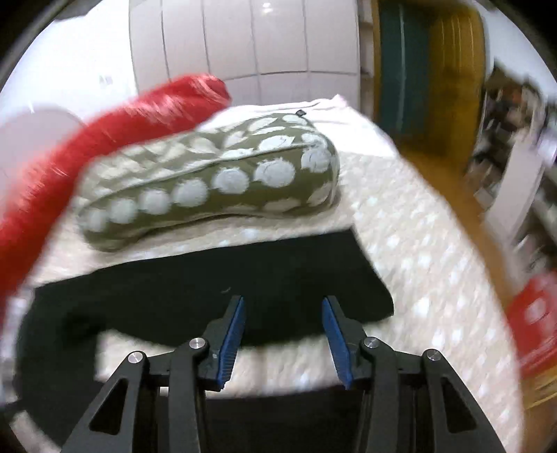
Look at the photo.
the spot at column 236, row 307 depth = 105 millimeters
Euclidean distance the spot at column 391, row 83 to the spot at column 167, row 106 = 2667 millimeters
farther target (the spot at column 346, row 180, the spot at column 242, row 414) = the spot at column 346, row 180
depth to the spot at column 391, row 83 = 1817 millimeters
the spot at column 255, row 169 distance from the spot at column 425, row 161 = 2471 millimeters
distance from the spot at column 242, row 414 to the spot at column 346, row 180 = 344 millimeters
